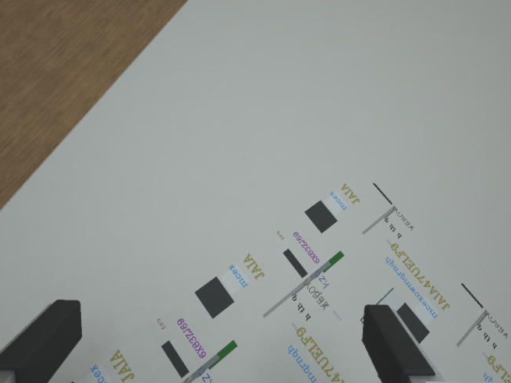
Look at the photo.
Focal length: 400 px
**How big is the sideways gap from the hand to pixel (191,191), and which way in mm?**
34mm left.

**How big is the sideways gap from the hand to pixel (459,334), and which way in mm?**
160mm right.

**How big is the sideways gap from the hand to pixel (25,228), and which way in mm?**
135mm left.

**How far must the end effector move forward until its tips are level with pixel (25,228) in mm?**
About 109mm.

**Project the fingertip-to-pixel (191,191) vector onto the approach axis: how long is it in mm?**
About 146mm.

